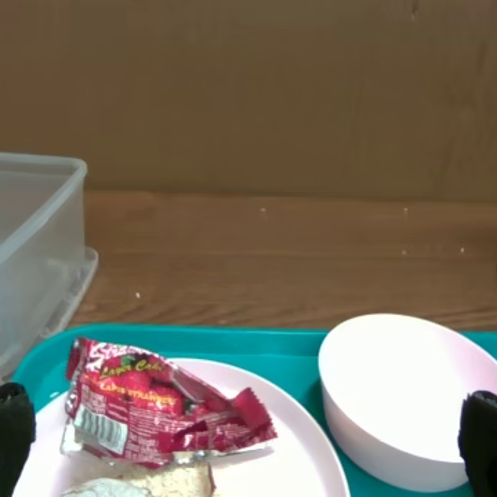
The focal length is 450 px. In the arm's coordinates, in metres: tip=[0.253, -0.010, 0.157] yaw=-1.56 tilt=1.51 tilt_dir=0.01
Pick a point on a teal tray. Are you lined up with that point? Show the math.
Teal tray: at (276, 352)
Going straight down, the gripper lands: below the picture
Error right in the picture ≈ 0.033 m
Error up in the picture ≈ 0.197 m
Picture right, in the arm's axes = (cos(yaw), sin(yaw)) = (cos(-1.56), sin(-1.56)) = (0.011, -1.000)
Picture up, in the arm's axes = (-sin(yaw), cos(yaw)) = (1.000, 0.011)
Move = error right × picture right + error up × picture up = 0.033 × (0.011, -1.000) + 0.197 × (1.000, 0.011) = (0.197, -0.031) m
New position = tip + move = (0.253, -0.010) + (0.197, -0.031) = (0.450, -0.041) m
Distance to move = √(0.197² + (-0.031)²) = 0.199 m
Lined up (within 0.02 m)? 0.199 ≥ 0.02, so no
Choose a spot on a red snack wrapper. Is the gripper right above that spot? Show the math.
Red snack wrapper: at (147, 413)
Going straight down, the gripper lands: below the picture
Error right in the picture ≈ -0.050 m
Error up in the picture ≈ 0.118 m
Picture right, in the arm's axes = (cos(yaw), sin(yaw)) = (cos(-1.56), sin(-1.56)) = (0.011, -1.000)
Picture up, in the arm's axes = (-sin(yaw), cos(yaw)) = (1.000, 0.011)
Move = error right × picture right + error up × picture up = -0.050 × (0.011, -1.000) + 0.118 × (1.000, 0.011) = (0.117, 0.051) m
New position = tip + move = (0.253, -0.010) + (0.117, 0.051) = (0.370, 0.041) m
Distance to move = √(0.117² + 0.051²) = 0.128 m
Lined up (within 0.02 m)? 0.128 ≥ 0.02, so no
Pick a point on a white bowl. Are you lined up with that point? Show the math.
White bowl: at (405, 367)
Going straight down, the gripper lands: below the picture
Error right in the picture ≈ 0.123 m
Error up in the picture ≈ 0.173 m
Picture right, in the arm's axes = (cos(yaw), sin(yaw)) = (cos(-1.56), sin(-1.56)) = (0.011, -1.000)
Picture up, in the arm's axes = (-sin(yaw), cos(yaw)) = (1.000, 0.011)
Move = error right × picture right + error up × picture up = 0.123 × (0.011, -1.000) + 0.173 × (1.000, 0.011) = (0.174, -0.121) m
New position = tip + move = (0.253, -0.010) + (0.174, -0.121) = (0.427, -0.131) m
Distance to move = √(0.174² + (-0.121)²) = 0.212 m
Lined up (within 0.02 m)? 0.212 ≥ 0.02, so no
